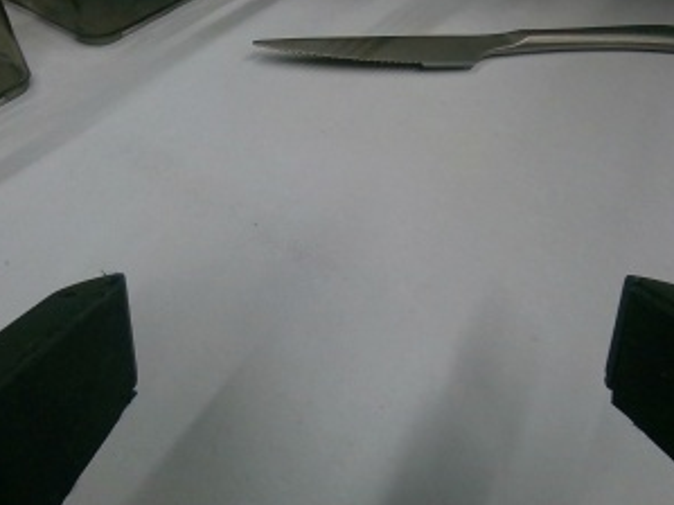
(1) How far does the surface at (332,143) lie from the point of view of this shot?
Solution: About 18.0 cm.
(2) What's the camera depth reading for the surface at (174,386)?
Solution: About 12.0 cm.
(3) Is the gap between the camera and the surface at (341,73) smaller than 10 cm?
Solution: No.
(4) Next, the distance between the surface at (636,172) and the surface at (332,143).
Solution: About 12.0 cm.
